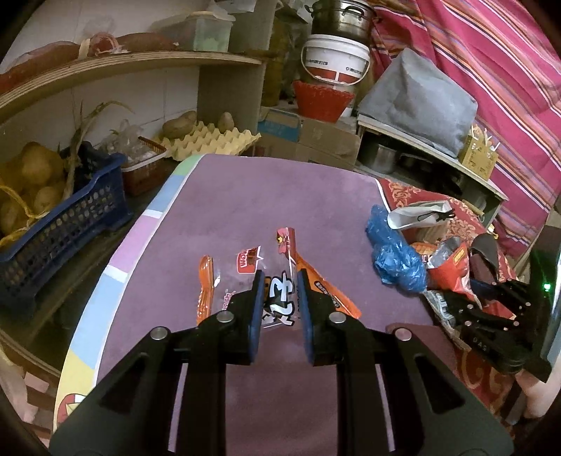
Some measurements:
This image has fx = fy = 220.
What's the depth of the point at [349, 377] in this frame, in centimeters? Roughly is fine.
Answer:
5 centimeters
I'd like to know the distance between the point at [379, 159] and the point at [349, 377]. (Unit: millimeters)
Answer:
920 millimeters
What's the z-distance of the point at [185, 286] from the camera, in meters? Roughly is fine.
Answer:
0.18 meters
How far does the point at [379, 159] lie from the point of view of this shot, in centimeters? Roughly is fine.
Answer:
82 centimeters
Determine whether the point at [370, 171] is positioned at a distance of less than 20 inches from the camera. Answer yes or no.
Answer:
no
